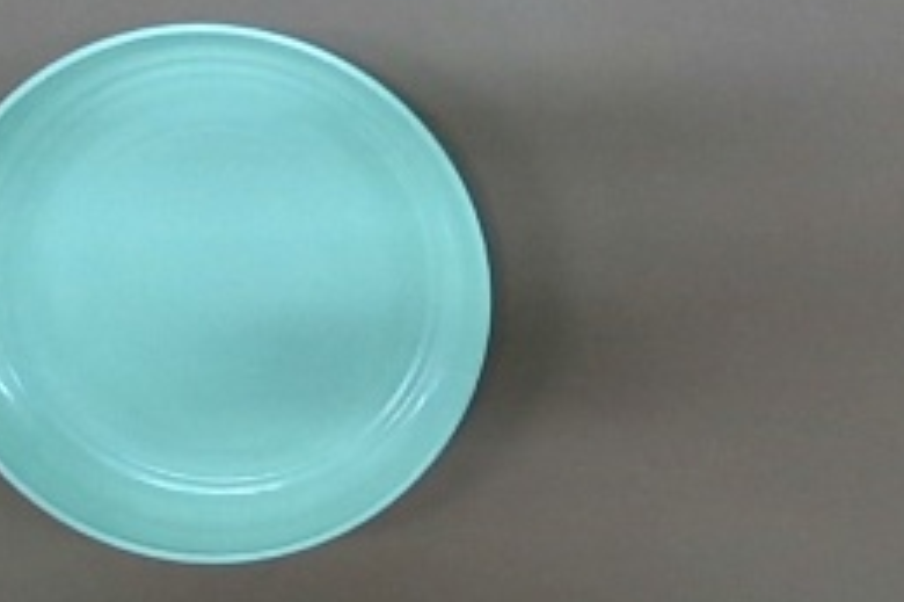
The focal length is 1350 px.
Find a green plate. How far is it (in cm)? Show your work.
Location: (210, 280)
Edges: (206, 26), (206, 561)
Span in the image = 561 - 26 = 535 px
True span: about 19.7 cm
Distance = focal length * true span / span in the image = 1350 * 19.7 / 535 = 49.7 cm
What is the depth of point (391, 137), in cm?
47.9
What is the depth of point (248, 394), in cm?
50.2
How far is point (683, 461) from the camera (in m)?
0.522
